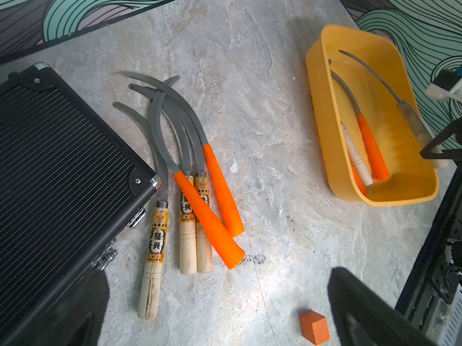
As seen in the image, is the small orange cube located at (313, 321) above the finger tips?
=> No.
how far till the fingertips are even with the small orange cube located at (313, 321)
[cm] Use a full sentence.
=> Along the tool axis, the small orange cube located at (313, 321) sits beyond the tool tip by 14 centimeters.
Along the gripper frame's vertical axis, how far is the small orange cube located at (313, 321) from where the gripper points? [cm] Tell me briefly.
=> You'd move 30 centimeters down.
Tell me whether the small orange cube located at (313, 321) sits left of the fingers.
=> No.
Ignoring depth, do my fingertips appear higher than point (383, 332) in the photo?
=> Yes.
